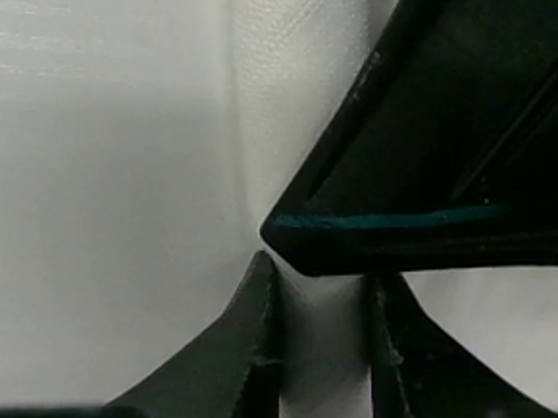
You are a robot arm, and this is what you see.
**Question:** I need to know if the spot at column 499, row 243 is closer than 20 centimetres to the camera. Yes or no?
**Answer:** yes

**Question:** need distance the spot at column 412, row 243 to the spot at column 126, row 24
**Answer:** 6.2 centimetres

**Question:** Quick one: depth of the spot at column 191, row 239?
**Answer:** 14.8 centimetres

